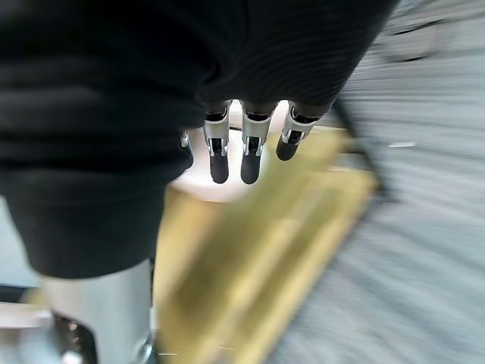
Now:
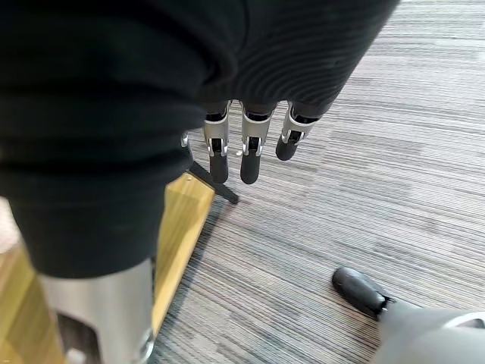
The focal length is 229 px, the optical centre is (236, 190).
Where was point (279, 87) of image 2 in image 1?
on the gripper
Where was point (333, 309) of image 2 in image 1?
out of view
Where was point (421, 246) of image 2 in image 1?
out of view
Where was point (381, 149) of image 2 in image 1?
out of view
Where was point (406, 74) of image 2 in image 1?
out of view
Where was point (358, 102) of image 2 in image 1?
out of view
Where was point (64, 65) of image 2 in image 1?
on the gripper
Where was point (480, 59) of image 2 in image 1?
out of view
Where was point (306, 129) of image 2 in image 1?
on the gripper
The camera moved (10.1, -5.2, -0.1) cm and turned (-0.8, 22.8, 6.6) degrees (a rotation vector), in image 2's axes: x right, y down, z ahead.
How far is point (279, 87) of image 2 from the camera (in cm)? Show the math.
Match in image 1: it moves with the camera, so can't triangulate
Depth: about 7.0 cm
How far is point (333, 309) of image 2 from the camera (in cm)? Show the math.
Match in image 1: out of view, so can't triangulate
Depth: about 49.9 cm
